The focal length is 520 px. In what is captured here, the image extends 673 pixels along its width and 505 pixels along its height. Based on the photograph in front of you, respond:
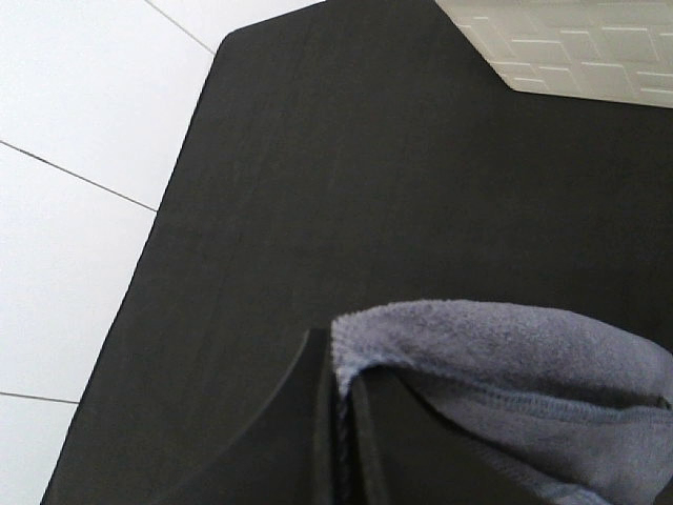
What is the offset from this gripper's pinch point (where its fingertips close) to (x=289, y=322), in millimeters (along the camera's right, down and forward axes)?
(-63, 100, 614)

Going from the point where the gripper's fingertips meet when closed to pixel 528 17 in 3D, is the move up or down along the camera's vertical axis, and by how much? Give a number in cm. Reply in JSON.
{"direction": "up", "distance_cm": 21.8}

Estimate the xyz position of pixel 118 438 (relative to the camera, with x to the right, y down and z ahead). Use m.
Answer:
(-0.365, 0.352, 0.885)

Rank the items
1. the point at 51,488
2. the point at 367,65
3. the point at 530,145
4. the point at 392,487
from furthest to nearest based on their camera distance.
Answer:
the point at 51,488, the point at 367,65, the point at 530,145, the point at 392,487

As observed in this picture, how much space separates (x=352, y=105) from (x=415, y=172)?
19.0cm

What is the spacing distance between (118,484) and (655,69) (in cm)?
91.8

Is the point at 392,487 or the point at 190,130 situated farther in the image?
the point at 190,130

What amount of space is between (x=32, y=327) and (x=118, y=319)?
0.145 m

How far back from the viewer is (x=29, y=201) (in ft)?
2.979

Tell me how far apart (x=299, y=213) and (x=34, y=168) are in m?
0.484

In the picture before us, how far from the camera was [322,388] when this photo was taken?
3.51 inches

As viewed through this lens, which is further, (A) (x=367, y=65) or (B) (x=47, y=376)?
(B) (x=47, y=376)

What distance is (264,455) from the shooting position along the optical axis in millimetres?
70

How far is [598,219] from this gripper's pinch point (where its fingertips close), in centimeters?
48.3

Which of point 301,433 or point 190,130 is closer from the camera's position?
point 301,433

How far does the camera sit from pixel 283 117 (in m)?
0.918

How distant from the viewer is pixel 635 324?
0.471 metres

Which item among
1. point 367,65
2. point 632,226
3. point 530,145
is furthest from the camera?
point 367,65

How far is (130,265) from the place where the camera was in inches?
41.29

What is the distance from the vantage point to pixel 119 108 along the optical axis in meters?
1.011

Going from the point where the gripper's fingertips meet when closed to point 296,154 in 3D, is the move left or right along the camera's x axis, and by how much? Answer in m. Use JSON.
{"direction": "left", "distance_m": 0.064}

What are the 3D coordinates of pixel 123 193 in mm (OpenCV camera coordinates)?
(-416, -72, 1030)

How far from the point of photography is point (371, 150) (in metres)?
0.753

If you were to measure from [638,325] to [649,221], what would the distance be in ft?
0.328

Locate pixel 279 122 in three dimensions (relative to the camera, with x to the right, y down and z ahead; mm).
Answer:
(-98, -190, 922)

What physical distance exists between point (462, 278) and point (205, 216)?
21.16 inches

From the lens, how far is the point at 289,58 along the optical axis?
0.974 m
